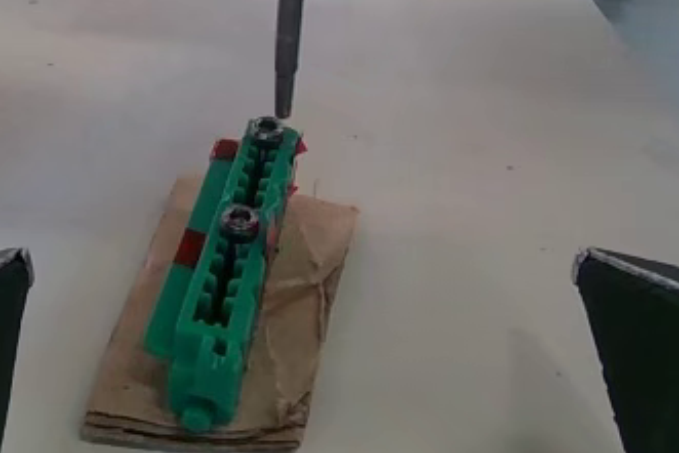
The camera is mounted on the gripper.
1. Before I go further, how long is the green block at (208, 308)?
0.046 m.
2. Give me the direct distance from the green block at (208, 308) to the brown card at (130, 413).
approx 0.017 m
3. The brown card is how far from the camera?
The brown card sits about 0.106 m away.
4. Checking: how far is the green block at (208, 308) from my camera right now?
Somewhere near 0.107 m.
